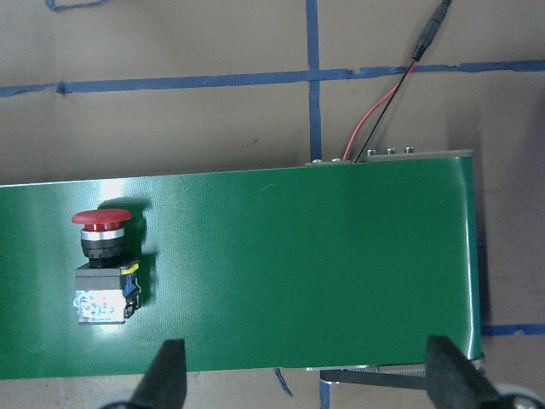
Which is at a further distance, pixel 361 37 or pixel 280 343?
pixel 361 37

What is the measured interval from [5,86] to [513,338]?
0.53m

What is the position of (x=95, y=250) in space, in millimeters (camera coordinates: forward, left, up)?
(284, 128, -33)

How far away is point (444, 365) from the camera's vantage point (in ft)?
0.42

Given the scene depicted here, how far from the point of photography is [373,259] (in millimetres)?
295

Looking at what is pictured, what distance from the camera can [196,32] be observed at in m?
0.36

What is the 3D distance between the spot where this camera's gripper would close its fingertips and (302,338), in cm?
14.3

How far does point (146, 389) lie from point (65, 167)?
0.32 meters

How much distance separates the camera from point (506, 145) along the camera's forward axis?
35.6 cm

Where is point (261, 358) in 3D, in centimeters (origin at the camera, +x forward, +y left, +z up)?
(29.7, 1.0, -11.5)

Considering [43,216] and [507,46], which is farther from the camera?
[507,46]

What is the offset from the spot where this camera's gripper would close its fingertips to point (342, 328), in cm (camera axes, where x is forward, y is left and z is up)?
(13.5, -3.9, -3.5)

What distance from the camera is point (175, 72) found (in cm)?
36.5

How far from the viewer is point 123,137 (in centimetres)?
36.8

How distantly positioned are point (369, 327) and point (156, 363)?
8.02 inches

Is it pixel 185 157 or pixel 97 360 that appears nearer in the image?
pixel 97 360

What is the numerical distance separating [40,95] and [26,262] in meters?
0.16

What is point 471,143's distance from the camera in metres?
0.36

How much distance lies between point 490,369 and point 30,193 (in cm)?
42.2

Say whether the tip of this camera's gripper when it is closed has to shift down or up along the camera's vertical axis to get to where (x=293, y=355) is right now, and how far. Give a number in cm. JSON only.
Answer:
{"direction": "down", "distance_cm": 5.5}

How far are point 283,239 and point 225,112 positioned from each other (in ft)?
0.46

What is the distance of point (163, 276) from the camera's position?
0.30m

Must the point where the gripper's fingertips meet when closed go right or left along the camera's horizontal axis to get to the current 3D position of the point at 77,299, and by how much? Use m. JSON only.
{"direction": "left", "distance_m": 0.151}

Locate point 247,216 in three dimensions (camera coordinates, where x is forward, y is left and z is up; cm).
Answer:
(29.7, 2.0, -0.9)

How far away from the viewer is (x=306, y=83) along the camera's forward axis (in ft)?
1.19
